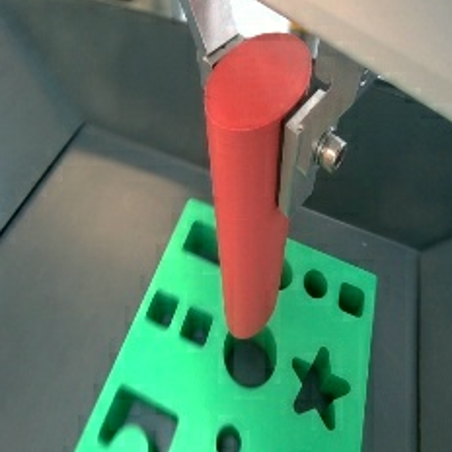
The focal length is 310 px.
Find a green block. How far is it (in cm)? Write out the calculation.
Position in the image: (289, 400)
Edge pixels: (129, 333), (362, 428)
Apparent span = √((362 - 129)² + (428 - 333)²) = 252 px
Actual span ≈ 22.7 cm
Distance from the camera = focal length · actual span / apparent span = 310 · 22.7 / 252 = 27.9 cm
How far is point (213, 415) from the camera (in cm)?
26.9
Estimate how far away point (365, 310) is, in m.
0.32
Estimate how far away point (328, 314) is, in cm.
31.5
